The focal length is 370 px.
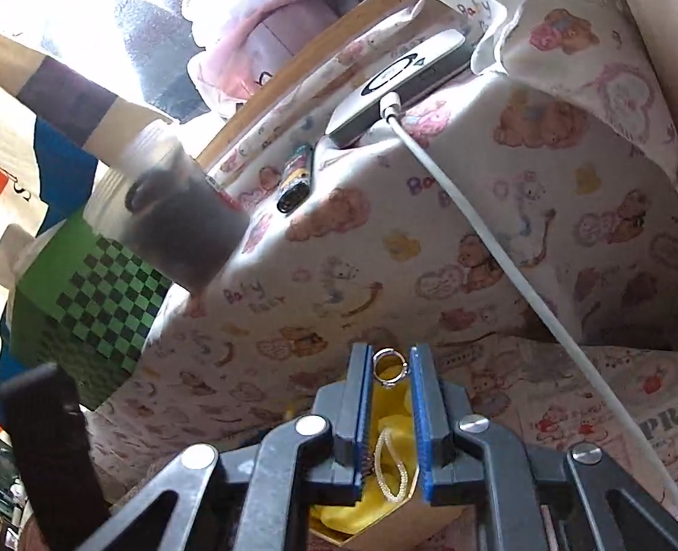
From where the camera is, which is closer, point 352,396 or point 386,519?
point 352,396

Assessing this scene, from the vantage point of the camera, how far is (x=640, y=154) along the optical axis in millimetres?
137

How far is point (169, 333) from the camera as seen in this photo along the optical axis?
10.49 inches

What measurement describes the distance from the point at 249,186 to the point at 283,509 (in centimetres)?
27.3

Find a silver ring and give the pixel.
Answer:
(390, 365)

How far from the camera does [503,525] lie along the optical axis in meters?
0.047

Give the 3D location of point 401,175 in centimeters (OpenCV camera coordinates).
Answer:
(2.8, -4.6, 16.5)

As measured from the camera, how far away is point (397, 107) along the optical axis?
161 mm

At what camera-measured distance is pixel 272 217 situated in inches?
8.63

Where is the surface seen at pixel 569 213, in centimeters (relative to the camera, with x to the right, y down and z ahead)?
(12.0, -3.2, 16.4)

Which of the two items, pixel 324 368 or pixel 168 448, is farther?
pixel 168 448

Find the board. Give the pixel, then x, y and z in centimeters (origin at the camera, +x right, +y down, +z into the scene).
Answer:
[91,298], at (-22.3, 2.2, 27.7)

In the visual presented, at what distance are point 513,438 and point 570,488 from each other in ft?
0.059

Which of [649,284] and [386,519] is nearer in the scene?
[386,519]

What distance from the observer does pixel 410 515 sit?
0.471 feet

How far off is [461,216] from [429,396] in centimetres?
11.7

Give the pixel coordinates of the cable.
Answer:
(489, 244)

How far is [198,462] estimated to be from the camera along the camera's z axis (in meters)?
0.068

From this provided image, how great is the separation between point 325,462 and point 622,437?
16.1 cm

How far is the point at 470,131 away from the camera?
0.140m
